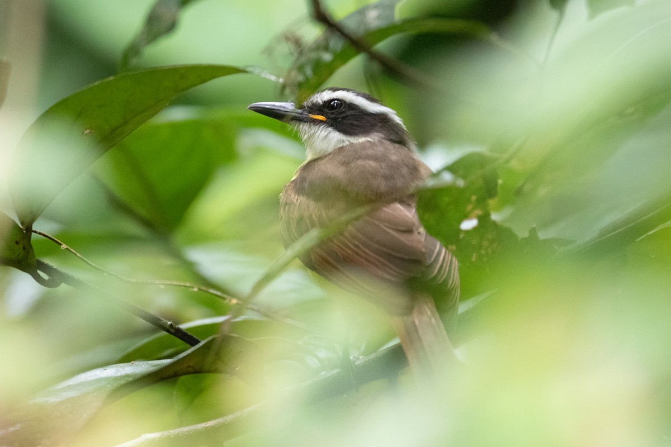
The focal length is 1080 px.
Query: Tell me how wide the thin twig seen at x=169, y=283 is. I need it in centimeters. Number only.
Result: 0.2
Query: For my lab report, what is the width of the bird? I need it in centimeters. Number only.
Result: 7.1
Query: In the real world, how long is the thin twig seen at x=169, y=283? I need it in centimeters. Number only.
Result: 12.0
Query: What's the camera depth reading for the bird? I need it in centimeters. Number only.
Result: 44.4
Query: Depth to the green leaf seen at x=93, y=129, please. I need it in centimeters. Number only.
Result: 39.2
